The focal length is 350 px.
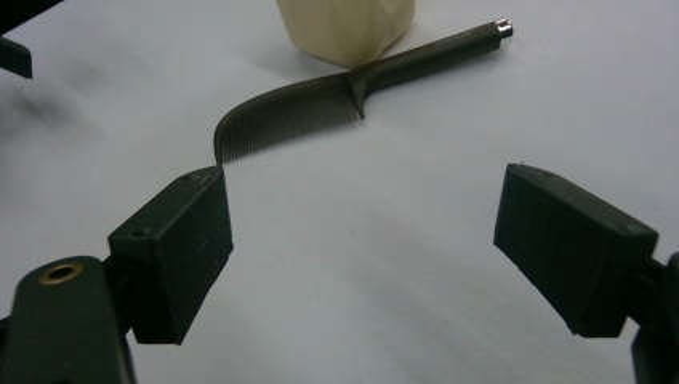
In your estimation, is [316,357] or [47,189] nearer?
[316,357]

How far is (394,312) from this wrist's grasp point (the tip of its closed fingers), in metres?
0.071

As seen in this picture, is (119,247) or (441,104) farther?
(441,104)

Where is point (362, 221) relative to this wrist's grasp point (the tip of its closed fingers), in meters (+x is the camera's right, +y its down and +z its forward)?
(0.004, 0.010, 0.079)

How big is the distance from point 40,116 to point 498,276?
39.5cm

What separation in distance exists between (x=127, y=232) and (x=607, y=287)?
0.320 ft

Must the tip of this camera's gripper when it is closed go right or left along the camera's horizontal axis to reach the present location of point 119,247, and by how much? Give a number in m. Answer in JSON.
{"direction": "left", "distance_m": 0.051}

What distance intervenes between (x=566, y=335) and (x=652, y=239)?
0.316 feet

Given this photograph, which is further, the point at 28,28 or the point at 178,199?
the point at 28,28

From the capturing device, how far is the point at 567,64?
0.227 m

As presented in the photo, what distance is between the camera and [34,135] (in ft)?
0.989

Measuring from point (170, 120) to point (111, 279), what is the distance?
237 millimetres

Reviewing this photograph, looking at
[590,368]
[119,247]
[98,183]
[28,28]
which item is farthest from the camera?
[28,28]

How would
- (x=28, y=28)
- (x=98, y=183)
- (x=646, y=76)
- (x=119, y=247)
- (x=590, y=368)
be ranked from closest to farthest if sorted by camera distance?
(x=119, y=247) → (x=590, y=368) → (x=646, y=76) → (x=98, y=183) → (x=28, y=28)

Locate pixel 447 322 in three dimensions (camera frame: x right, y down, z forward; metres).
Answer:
(0.048, 0.058, 0.154)

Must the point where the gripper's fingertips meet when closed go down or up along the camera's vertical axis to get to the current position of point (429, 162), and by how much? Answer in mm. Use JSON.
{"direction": "up", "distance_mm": 24}

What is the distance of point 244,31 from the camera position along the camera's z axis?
33.0 centimetres

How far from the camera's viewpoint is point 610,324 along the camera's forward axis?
0.242ft

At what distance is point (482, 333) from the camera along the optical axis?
5.85 inches

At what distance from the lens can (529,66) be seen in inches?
9.16

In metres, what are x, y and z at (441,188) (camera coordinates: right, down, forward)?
(0.057, -0.002, 0.193)

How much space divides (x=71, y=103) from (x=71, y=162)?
0.084 metres

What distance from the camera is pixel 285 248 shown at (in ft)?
0.628

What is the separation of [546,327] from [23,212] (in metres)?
0.336

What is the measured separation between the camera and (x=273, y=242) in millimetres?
195

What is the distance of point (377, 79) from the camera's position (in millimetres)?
241

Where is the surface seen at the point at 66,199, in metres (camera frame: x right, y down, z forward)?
(-0.196, 0.005, 0.249)
